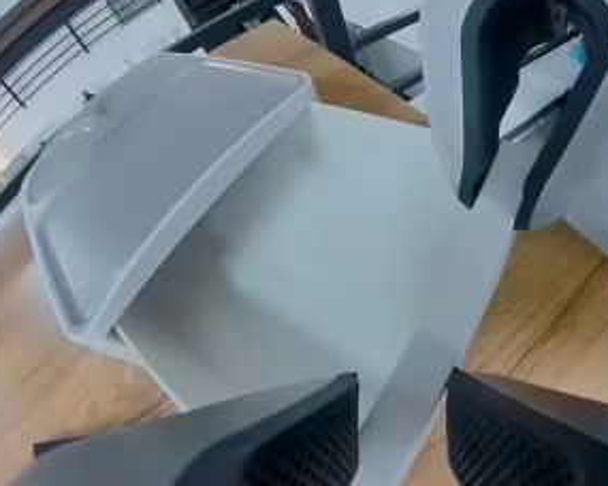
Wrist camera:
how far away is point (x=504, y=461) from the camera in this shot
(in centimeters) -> 6.1
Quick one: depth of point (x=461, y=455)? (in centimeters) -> 8.2
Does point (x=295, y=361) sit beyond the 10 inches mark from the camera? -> No
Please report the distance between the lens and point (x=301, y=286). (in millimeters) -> 161
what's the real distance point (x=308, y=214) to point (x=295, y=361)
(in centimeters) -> 7.5
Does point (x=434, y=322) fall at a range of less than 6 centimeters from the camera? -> No
